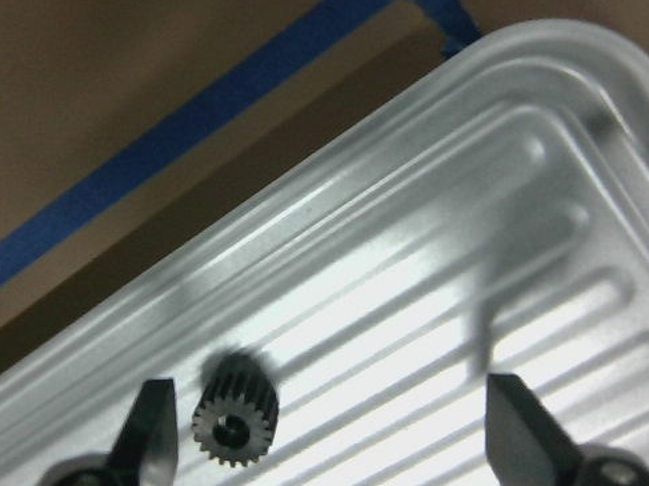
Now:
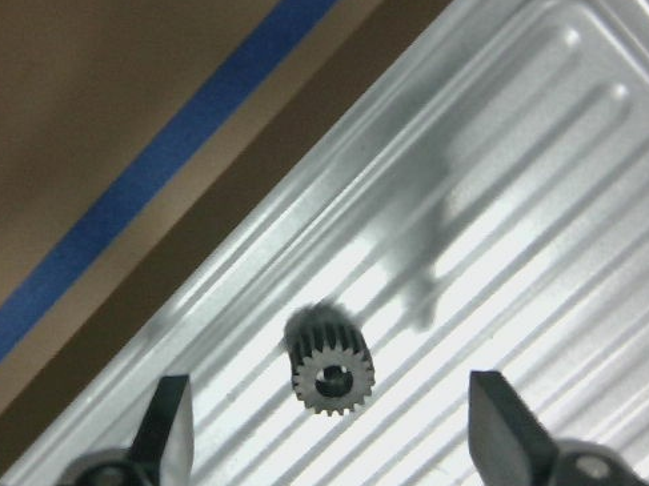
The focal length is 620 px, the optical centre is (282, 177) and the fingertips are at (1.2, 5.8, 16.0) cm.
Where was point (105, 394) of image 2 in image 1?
[14, 393]
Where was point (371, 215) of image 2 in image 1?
[319, 268]
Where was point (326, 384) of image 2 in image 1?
[226, 432]
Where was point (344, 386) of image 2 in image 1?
[240, 439]
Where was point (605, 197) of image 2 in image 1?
[548, 317]
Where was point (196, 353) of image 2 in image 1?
[116, 368]
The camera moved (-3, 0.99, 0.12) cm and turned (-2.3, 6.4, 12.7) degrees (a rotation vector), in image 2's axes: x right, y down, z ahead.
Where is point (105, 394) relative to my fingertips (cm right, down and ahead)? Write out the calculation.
Match in image 1: (14, 393)
Lens distortion: small
Without the rotation = (14, 393) rotated by (2.3, -6.4, -12.7) degrees = (-12, 439)
Disparity in x = -12 - 105 = -117 px
Pixels from centre = -12 - 282 = -294 px
Depth = (focal length · move right - pixels from centre · move ahead) / disparity = (620 · (-3) - (-294) · 0.12) / (-117) = (-1860 - (-35.28)) / (-117) = -1824.72 / (-117) = 15.6 cm
Right of the camera = (x - centre x) · depth / focal length = (105 - 282) · 15.6 / 620 = -4.5 cm
Down from the camera = (y - centre y) · depth / focal length = (394 - 177) · 15.6 / 620 = 5.5 cm
From the fingertips = (right, down, depth) - fingertips = (-4.5, 5.5, 15.6) - (1.2, 5.8, 16.0) = (-5.7, -0.3, -0.4) cm
Is that point where the fingertips would close? no
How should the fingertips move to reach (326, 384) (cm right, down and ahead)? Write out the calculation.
Match in image 1: (226, 432)
Lens distortion: small
Without the rotation = (226, 432) rotated by (2.3, -6.4, -12.7) degrees = (212, 420)
Disparity in x = 212 - 326 = -114 px
Pixels from centre = 212 - 282 = -70 px
Depth = (focal length · move right - pixels from centre · move ahead) / disparity = (620 · (-3) - (-70) · 0.12) / (-114) = (-1860 - (-8.4)) / (-114) = -1851.6 / (-114) = 16.2 cm
Right of the camera = (x - centre x) · depth / focal length = (326 - 282) · 16.2 / 620 = 1.1 cm
Down from the camera = (y - centre y) · depth / focal length = (384 - 177) · 16.2 / 620 = 5.4 cm
From the fingertips = (right, down, depth) - fingertips = (1.1, 5.4, 16.2) - (1.2, 5.8, 16.0) = (-0.1, -0.4, 0.2) cm
Is that point where the fingertips would close? yes
